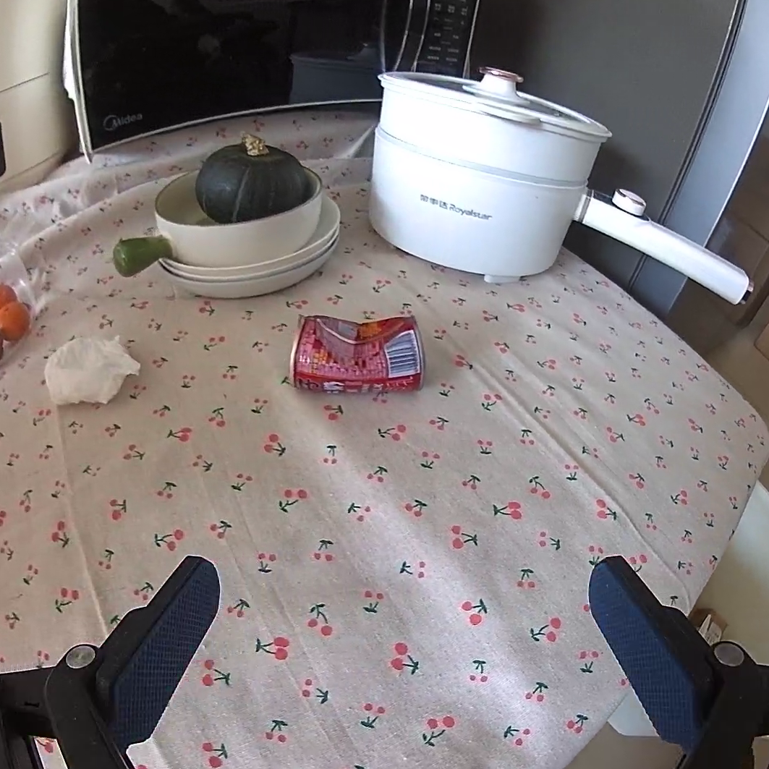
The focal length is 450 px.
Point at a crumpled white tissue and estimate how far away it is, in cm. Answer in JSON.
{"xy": [90, 370], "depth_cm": 25.0}
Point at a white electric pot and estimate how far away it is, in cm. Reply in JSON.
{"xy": [479, 170], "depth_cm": 31.9}
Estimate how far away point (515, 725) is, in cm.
18.3
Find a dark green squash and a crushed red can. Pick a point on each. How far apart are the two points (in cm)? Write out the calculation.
Dark green squash: pixel (252, 182), depth ≈ 29.9 cm
Crushed red can: pixel (357, 359), depth ≈ 27.1 cm
Offset across the image ≈ 18.0 cm
Depth offset = 29.9 - 27.1 = 2.8 cm
Straight-line distance = sqrt(offset across the image^2 + depth offset^2) = sqrt(18.0^2 + 2.8^2) = 18.2 cm
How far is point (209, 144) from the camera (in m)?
0.380
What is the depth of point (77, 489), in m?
0.225
